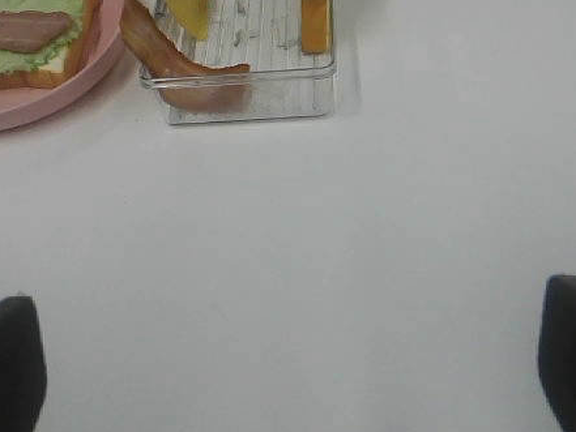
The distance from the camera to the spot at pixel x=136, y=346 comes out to 14.8 in.
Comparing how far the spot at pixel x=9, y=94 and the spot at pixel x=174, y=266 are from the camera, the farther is the spot at pixel x=9, y=94.
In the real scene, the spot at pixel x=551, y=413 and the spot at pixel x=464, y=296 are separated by 2.8 in, point to point.
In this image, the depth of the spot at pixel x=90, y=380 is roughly 14.4 in.
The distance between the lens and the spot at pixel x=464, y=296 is 14.7 in.
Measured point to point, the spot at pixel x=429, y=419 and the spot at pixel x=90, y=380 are 7.1 in apart.
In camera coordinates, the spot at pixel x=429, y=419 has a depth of 13.3 in.
